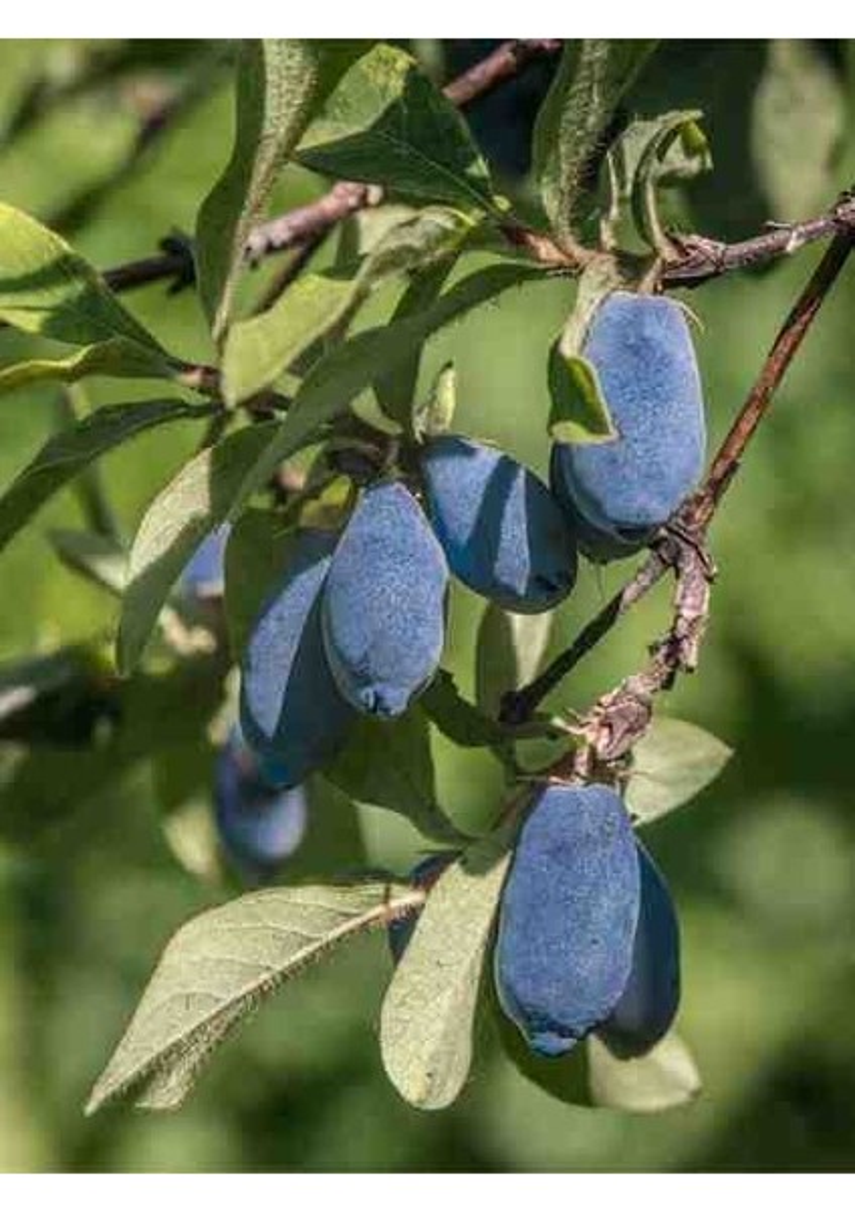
> Find the distance between the blue honeyberry fruit @ [567, 916] and the camera.
A: 0.589 m
B: 0.344 m
B
> Which is nearest the camera out of pixel [525, 646] and pixel [257, 339]?
A: pixel [257, 339]
B: pixel [525, 646]
A
> Tell me the distance from the viewpoint to the green leaf @ [232, 979].
A: 0.353 m
B: 0.162 m
A
> What's the camera's distance to pixel [5, 226]?
A: 0.347 m
B: 0.161 m
A
> Say whether pixel [301, 825] is located less than 0.6 m from the camera that shot this.
A: Yes
B: No
A
> Find the real distance, not the image one, between the green leaf @ [232, 979] and pixel [257, 339].
A: 0.064 m
B: 0.117 m
A
